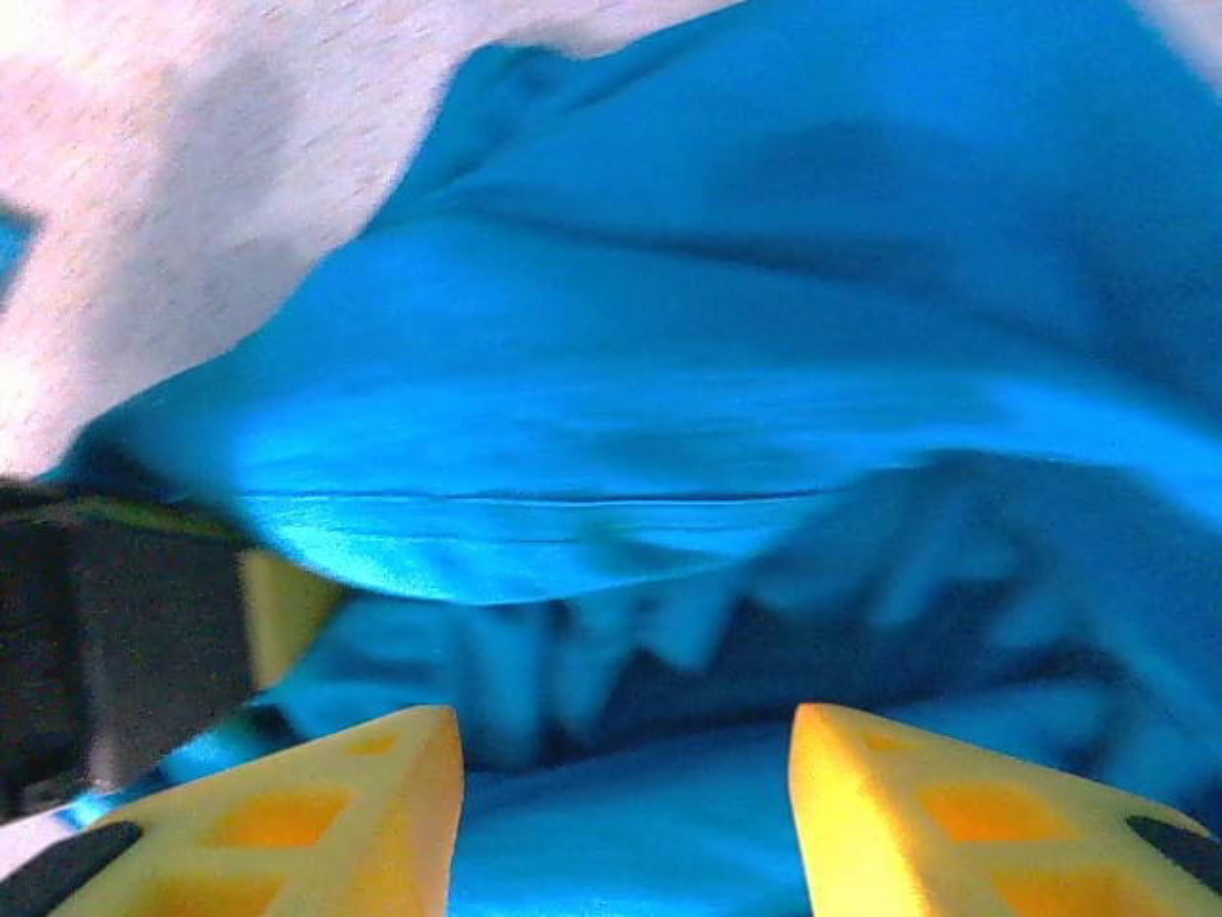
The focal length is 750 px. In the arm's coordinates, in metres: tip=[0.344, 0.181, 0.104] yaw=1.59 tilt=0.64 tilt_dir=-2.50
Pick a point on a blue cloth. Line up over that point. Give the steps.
Blue cloth: pixel (757, 367)
Spot straight below the gripper: (778, 630)
Error right in the image ≈ 0.003 m
Error up in the image ≈ 0.058 m
Image right, in the arm's axes = (cos(yaw), sin(yaw)) = (cos(1.59), sin(1.59)) = (-0.019, 1.000)
Image up, in the arm's axes = (-sin(yaw), cos(yaw)) = (-1.000, -0.019)
Move = error right × image right + error up × image up = 0.003 × (-0.019, 1.000) + 0.058 × (-1.000, -0.019) = (-0.058, 0.002) m
New position = tip + move = (0.344, 0.181) + (-0.058, 0.002) = (0.286, 0.183) m
Distance to move = √((-0.058)² + 0.002²) = 0.058 m
Lined up already (within 0.02 m)? 0.058 ≥ 0.02, so no
